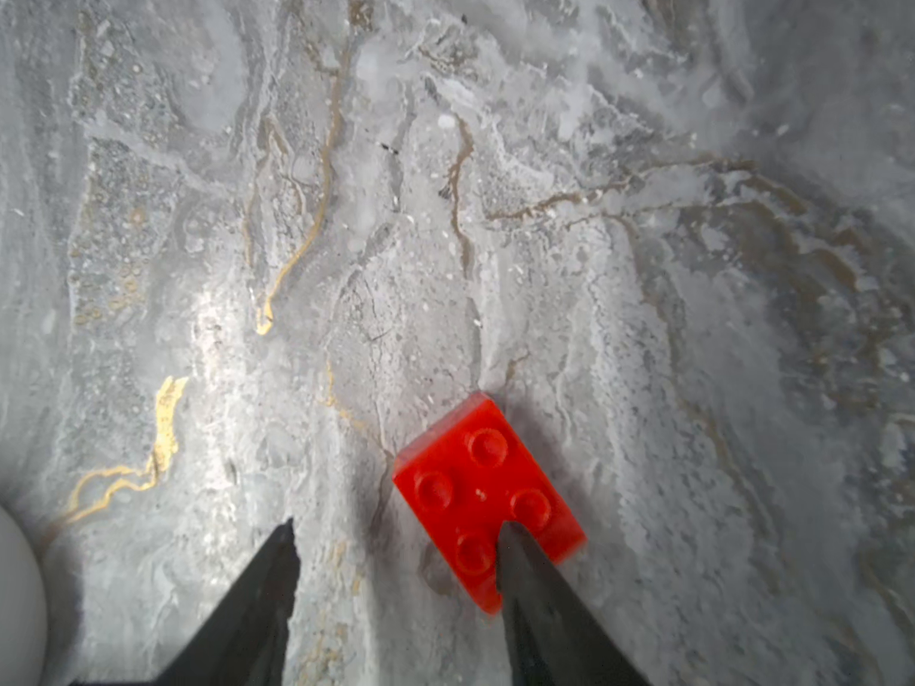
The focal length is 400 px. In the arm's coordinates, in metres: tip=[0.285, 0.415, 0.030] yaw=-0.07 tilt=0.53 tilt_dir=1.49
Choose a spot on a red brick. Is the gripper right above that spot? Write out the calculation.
Red brick: pixel (484, 496)
Where the gripper would land: (403, 512)
Offset right in the image ≈ 0.020 m
Offset up in the image ≈ 0.009 m
Image right, in the arm's axes = (cos(yaw), sin(yaw)) = (cos(-0.07), sin(-0.07)) = (0.998, -0.070)
Image up, in the arm's axes = (-sin(yaw), cos(yaw)) = (0.070, 0.998)
Move = offset right * image right + offset up * image up = 0.020 * (0.998, -0.070) + 0.009 * (0.070, 0.998) = (0.021, 0.008) m
New position = tip + move = (0.285, 0.415) + (0.021, 0.008) = (0.306, 0.423) m
Length of the move = sqrt(0.021^2 + 0.008^2) = 0.022 m
Lined up (within 0.02 m)? 0.022 >= 0.02, so no
